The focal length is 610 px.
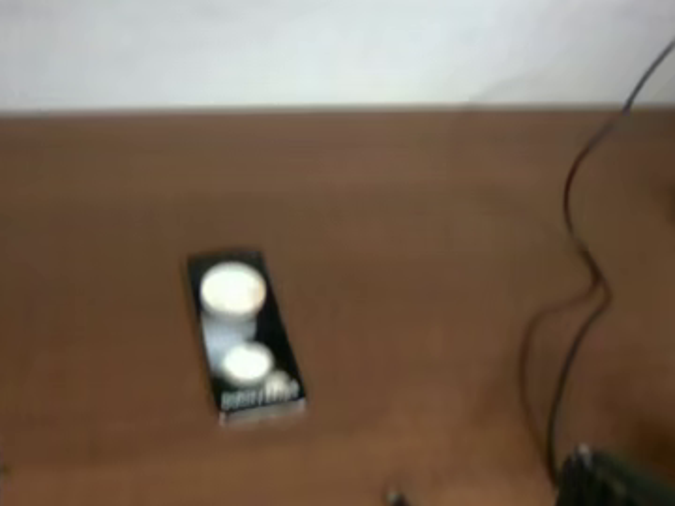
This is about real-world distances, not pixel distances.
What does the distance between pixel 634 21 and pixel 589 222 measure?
287mm

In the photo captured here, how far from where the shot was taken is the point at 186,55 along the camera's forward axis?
2.180 ft

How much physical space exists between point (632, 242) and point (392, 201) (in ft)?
0.857

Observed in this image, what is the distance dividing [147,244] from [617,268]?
0.470 metres

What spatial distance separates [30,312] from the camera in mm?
483

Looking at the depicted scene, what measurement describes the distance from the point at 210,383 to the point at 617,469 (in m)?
0.407

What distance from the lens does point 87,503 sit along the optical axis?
390mm

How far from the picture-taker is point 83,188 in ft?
1.941

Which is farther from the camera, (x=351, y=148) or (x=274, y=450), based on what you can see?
(x=351, y=148)

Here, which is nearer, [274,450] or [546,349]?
[274,450]

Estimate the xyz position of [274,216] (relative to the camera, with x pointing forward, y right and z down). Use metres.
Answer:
(0.611, -0.064, -0.037)

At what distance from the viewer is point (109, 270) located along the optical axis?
527mm

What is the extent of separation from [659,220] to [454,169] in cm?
23.5

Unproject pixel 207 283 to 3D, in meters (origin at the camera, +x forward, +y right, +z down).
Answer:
(0.527, -0.115, 0.027)

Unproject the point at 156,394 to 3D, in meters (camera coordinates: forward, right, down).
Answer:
(0.452, -0.138, 0.108)

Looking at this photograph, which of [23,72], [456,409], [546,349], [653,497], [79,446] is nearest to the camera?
[653,497]

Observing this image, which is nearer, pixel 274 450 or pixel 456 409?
pixel 274 450

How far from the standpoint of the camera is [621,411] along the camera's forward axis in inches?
20.42

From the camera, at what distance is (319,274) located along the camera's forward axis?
56.8 cm

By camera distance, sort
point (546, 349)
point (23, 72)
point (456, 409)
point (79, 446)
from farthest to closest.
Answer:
point (23, 72), point (546, 349), point (456, 409), point (79, 446)

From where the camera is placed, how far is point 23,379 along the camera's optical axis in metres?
0.441

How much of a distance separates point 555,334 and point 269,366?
265 mm

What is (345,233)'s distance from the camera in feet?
2.012
